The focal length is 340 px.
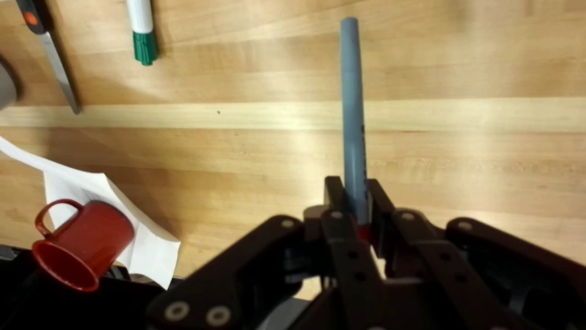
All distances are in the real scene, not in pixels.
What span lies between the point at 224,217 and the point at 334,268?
32.1cm

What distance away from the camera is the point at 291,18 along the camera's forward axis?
243 mm

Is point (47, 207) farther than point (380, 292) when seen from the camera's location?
Yes

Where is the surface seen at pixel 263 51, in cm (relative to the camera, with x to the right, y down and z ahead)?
(-2.3, -9.0, 26.3)

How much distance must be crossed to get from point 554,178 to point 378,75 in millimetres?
155

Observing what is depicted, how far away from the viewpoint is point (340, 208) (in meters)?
0.13

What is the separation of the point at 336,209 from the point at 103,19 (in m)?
0.28

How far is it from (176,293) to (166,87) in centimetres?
26.4

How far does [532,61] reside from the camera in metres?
0.21

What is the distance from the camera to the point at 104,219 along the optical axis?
0.43 meters

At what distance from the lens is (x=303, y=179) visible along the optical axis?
12.90 inches

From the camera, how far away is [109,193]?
36.4 centimetres

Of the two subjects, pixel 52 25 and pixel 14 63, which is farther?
pixel 14 63

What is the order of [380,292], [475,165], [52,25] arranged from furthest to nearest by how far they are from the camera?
1. [52,25]
2. [475,165]
3. [380,292]

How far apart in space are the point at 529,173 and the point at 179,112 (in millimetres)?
304

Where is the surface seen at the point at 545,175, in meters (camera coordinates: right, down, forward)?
(0.192, 0.008, 0.255)

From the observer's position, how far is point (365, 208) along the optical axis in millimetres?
146

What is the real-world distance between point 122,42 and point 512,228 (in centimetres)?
37.7

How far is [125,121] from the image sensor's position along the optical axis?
0.35m

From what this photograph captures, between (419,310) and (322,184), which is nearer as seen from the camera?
(419,310)

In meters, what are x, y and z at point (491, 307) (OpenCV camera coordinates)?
(0.044, 0.031, 0.074)

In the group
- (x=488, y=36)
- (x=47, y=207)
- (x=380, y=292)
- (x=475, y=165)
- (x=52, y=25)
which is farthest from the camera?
(x=47, y=207)

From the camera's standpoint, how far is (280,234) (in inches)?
4.43
